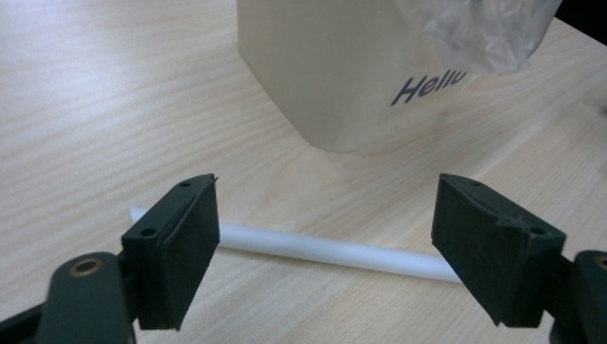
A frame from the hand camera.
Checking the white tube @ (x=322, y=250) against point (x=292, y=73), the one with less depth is the white tube @ (x=322, y=250).
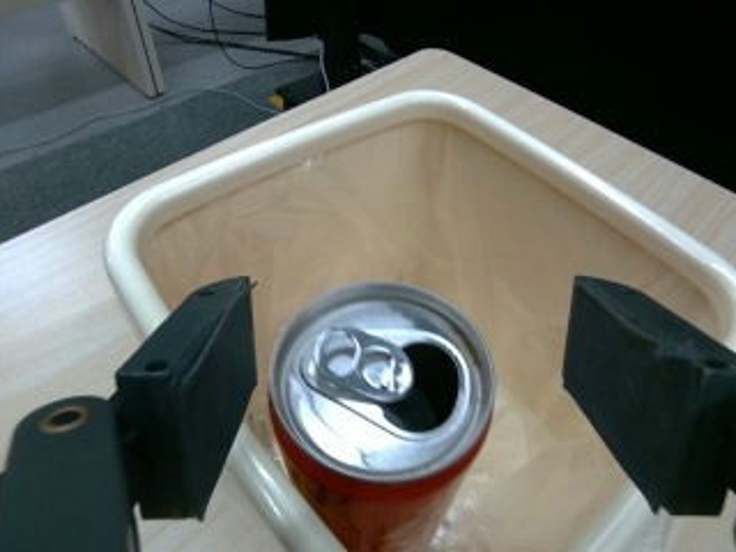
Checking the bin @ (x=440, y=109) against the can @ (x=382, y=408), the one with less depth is the can.
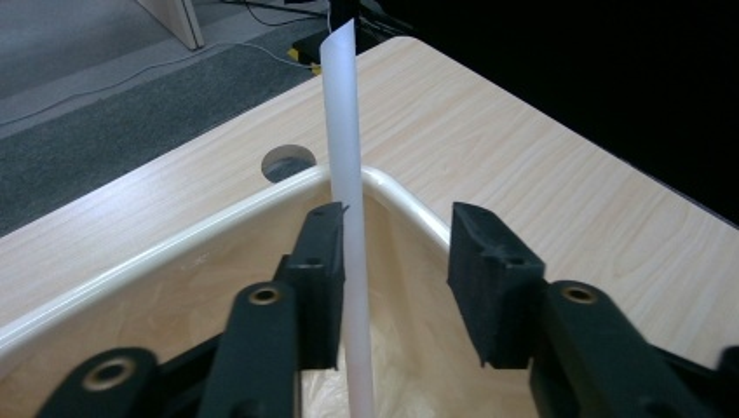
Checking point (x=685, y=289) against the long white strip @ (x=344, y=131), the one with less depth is the long white strip @ (x=344, y=131).
